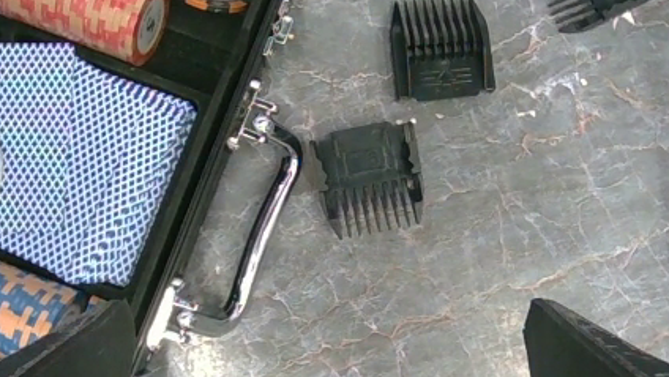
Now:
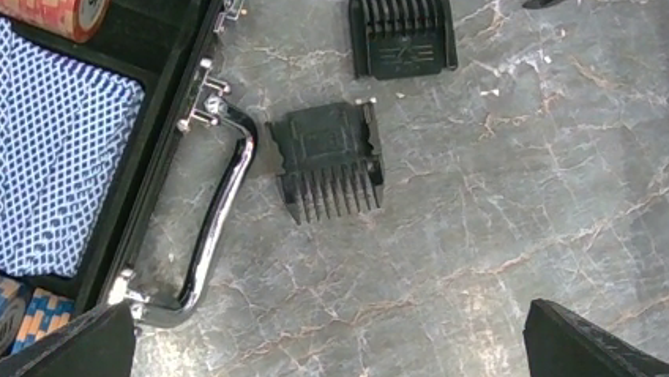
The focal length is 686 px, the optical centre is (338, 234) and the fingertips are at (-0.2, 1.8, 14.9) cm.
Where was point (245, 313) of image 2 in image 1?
[287, 324]
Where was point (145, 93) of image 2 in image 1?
[197, 113]
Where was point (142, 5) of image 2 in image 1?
[195, 30]
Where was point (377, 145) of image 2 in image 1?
[417, 164]
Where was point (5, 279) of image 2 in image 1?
[63, 287]
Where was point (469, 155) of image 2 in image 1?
[506, 174]
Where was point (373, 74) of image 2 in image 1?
[413, 96]
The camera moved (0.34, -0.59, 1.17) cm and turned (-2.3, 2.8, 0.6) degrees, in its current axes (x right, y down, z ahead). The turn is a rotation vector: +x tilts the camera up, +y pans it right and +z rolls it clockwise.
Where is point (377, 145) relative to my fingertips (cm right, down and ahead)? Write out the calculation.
Same point in image 1: (417, 164)
Lens distortion: small
Without the rotation = (417, 164) rotated by (2.3, -2.8, -0.6) degrees = (383, 136)
Parallax in y = 136 - 145 = -9 px, too small to triangulate
Depth: about 31.4 cm
Right of the camera = (x - centre x) * depth / focal length = (377 - 338) * 31.4 / 686 = 1.8 cm
Down from the camera = (y - centre y) * depth / focal length = (145 - 234) * 31.4 / 686 = -4.1 cm
Offset = (right, down, depth) - fingertips = (1.8, -4.1, 31.4) - (-0.2, 1.8, 14.9) = (2.0, -5.9, 16.5) cm
Between the fingers? no
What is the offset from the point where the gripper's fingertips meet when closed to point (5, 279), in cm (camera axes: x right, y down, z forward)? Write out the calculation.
Same point in image 1: (63, 287)
Lens distortion: small, but there's too little parallax to triangulate reliably
Depth: about 28.3 cm
Right of the camera = (x - centre x) * depth / focal length = (5 - 338) * 28.3 / 686 = -13.7 cm
Down from the camera = (y - centre y) * depth / focal length = (279 - 234) * 28.3 / 686 = 1.9 cm
Offset = (right, down, depth) - fingertips = (-13.7, 1.9, 28.3) - (-0.2, 1.8, 14.9) = (-13.5, 0.1, 13.4) cm
Between the fingers? no
